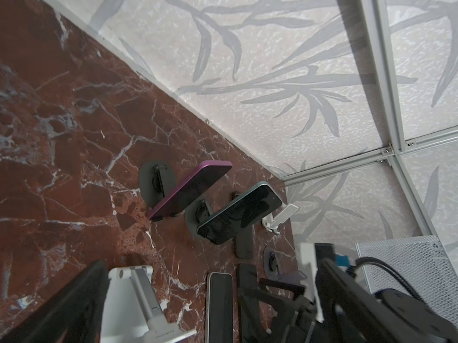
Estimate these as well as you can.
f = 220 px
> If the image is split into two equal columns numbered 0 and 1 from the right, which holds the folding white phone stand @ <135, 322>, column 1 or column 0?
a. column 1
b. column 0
a.
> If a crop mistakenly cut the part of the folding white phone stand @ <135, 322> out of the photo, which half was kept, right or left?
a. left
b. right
b.
